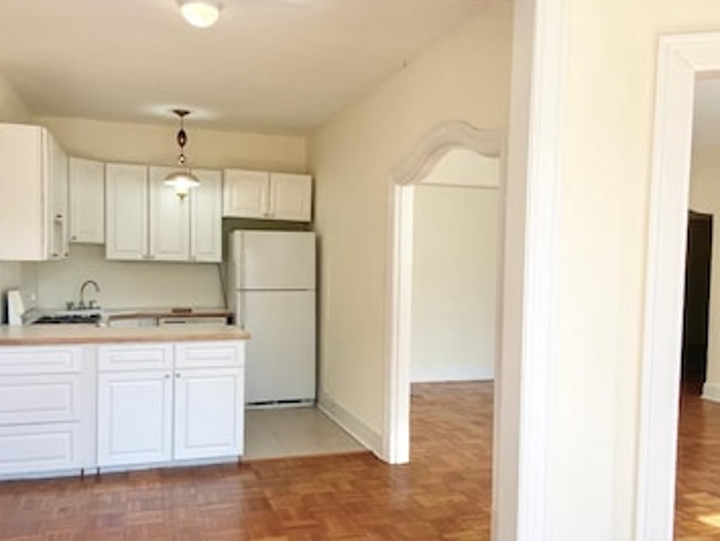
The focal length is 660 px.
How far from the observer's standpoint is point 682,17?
2.17 metres

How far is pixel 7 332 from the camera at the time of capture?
13.7ft

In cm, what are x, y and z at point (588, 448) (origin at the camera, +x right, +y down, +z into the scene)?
(78, 60, 219)

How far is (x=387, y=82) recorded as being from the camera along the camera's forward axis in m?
4.61

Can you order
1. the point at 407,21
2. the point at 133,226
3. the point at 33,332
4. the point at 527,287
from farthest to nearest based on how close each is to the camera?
the point at 133,226 > the point at 33,332 > the point at 407,21 > the point at 527,287

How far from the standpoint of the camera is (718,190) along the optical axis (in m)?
6.87

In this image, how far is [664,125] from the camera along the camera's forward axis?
7.06 ft

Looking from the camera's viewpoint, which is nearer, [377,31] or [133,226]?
[377,31]

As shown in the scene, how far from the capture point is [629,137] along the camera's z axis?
2.19 metres

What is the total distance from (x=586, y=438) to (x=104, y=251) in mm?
5130

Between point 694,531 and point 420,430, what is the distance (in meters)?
2.43

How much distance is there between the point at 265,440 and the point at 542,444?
3.18 meters

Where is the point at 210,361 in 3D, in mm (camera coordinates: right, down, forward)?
(-961, 593, 4300)

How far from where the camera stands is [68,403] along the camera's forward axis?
13.4 ft

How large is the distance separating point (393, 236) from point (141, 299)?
3101mm

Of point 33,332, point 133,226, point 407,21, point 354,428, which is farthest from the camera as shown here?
point 133,226

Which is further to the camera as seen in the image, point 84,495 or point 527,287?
point 84,495

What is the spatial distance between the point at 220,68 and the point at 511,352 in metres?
3.06

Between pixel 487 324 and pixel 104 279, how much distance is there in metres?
4.28

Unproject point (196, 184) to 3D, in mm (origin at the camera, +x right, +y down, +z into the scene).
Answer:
(-1408, -737, 5825)

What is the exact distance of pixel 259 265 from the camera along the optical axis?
19.3 ft

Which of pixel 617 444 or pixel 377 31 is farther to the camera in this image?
pixel 377 31

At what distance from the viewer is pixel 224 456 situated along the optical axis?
171 inches
